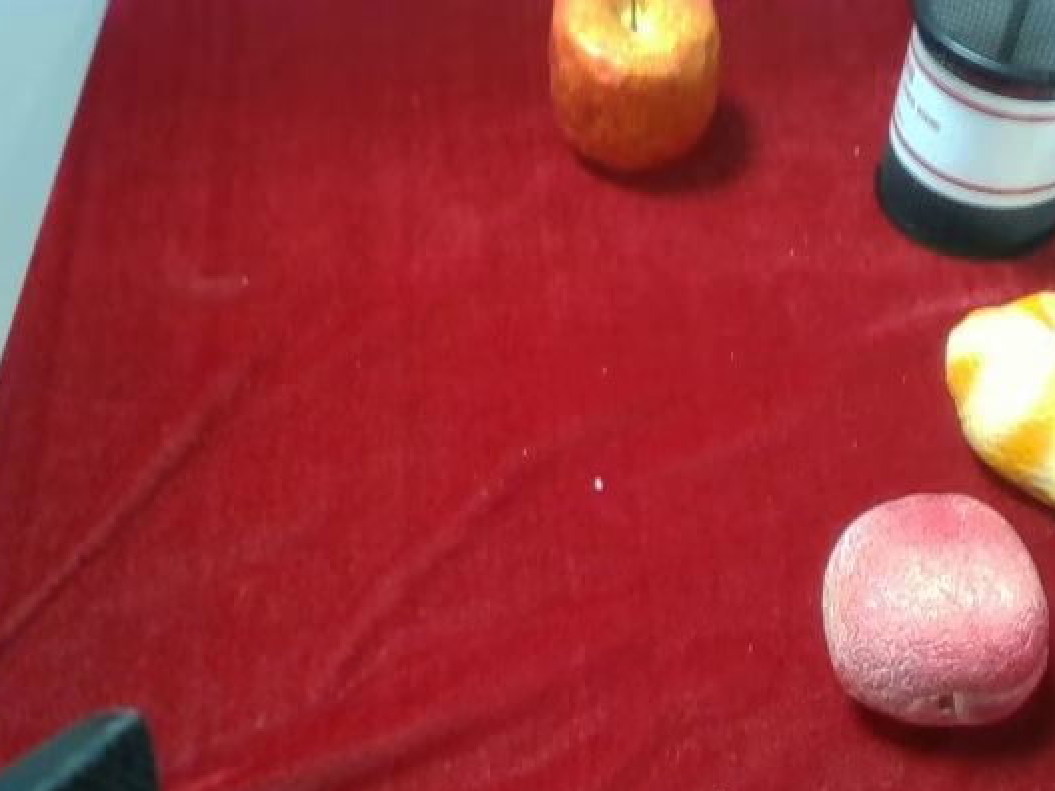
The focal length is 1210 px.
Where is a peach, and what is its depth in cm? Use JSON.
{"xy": [934, 604], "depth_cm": 35.0}
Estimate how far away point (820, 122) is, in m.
0.547
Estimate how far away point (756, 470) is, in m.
0.450
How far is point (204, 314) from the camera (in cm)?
49.2
